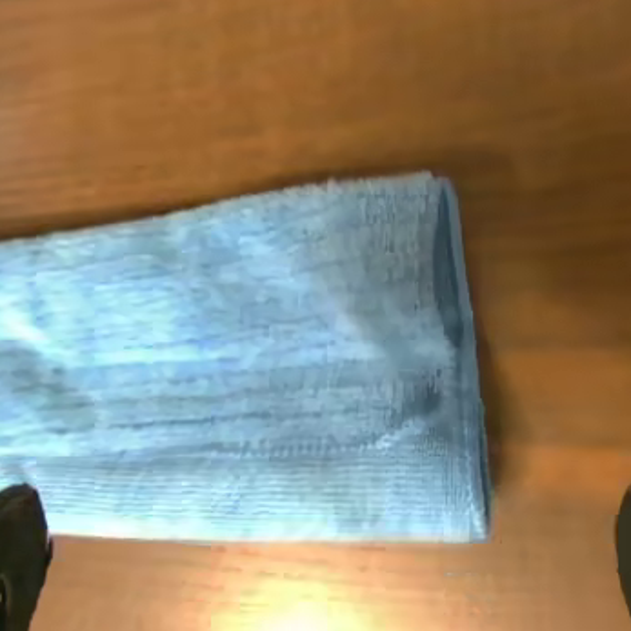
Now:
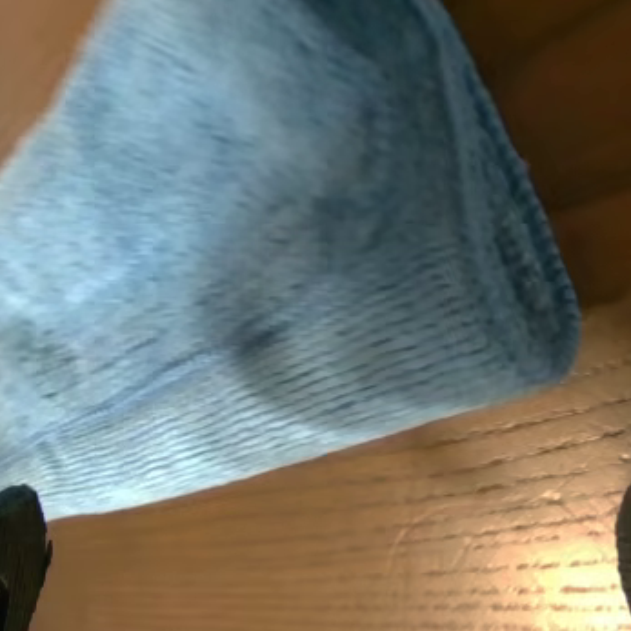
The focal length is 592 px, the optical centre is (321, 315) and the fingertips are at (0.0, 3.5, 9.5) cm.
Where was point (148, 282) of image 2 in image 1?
[200, 377]
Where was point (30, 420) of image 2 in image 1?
[13, 442]
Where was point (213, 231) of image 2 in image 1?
[284, 371]
